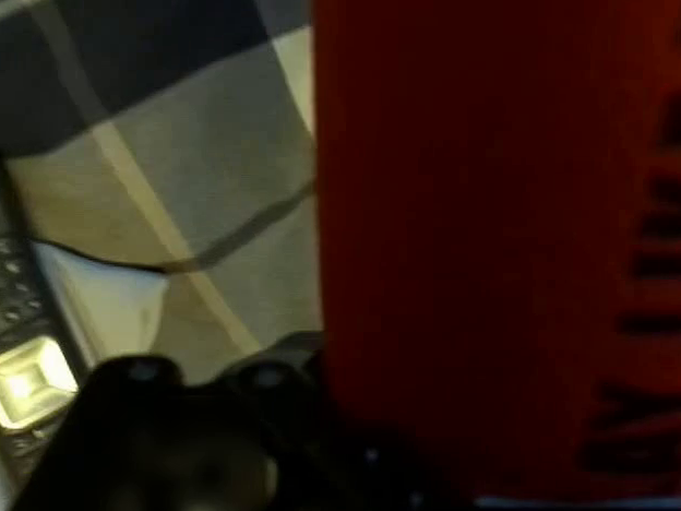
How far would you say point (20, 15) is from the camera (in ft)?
0.988

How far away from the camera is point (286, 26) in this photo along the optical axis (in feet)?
1.087

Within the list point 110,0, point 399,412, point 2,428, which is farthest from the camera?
point 2,428

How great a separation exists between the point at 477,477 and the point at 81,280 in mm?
293

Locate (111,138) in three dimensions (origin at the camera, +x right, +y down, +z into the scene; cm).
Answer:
(-9.6, -4.9, 33.4)

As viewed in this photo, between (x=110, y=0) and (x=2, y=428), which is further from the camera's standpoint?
(x=2, y=428)

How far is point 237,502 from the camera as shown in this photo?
0.392 ft

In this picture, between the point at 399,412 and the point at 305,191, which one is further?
the point at 305,191

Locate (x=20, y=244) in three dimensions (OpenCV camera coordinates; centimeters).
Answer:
(-13.4, -0.5, 33.3)

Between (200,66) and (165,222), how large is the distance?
0.074 m

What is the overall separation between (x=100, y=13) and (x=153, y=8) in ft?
0.066

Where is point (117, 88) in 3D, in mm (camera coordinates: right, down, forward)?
(-91, -68, 324)

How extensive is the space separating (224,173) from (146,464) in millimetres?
264

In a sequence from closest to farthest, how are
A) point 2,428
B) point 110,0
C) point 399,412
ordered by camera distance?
1. point 399,412
2. point 110,0
3. point 2,428

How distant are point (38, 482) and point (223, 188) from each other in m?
0.271

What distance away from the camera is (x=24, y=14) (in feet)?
0.989

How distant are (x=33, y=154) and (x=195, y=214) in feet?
0.243

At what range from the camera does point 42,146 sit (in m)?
0.329

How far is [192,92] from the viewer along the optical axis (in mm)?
334

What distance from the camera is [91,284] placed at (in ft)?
1.196

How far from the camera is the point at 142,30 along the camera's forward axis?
31.4 cm

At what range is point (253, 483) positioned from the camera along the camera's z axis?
119mm
